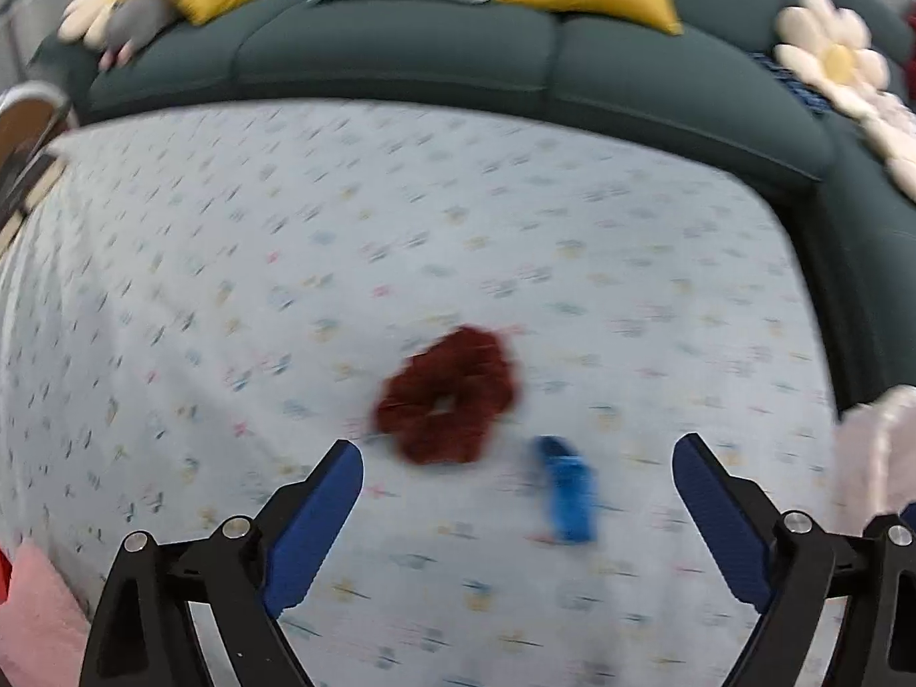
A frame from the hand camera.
quick one: does the pale blue flower-print cloth at (206, 309) move right or left to get to the dark red velvet scrunchie at (440, 408)?
right
In the robot's view, is the dark red velvet scrunchie at (440, 408) narrower than 20 cm?
yes
